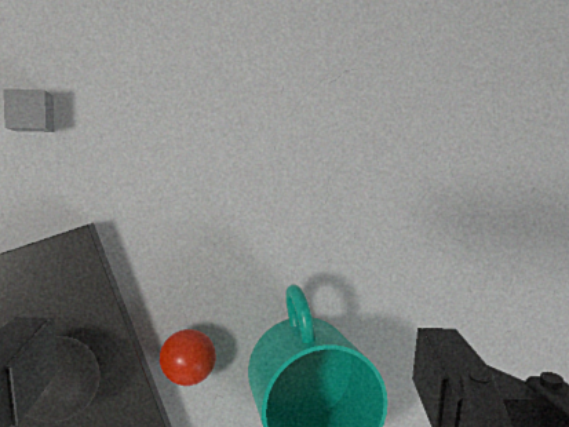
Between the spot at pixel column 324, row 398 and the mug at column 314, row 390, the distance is 1.1 centimeters.
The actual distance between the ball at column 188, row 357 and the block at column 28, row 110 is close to 20.7 centimeters.
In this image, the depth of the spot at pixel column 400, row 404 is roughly 49.3 centimeters.
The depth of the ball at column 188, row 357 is 41.7 centimeters.
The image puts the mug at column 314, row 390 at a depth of 47.5 centimeters.
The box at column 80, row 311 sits 41.8 centimeters from the camera.
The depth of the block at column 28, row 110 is 40.5 centimeters.
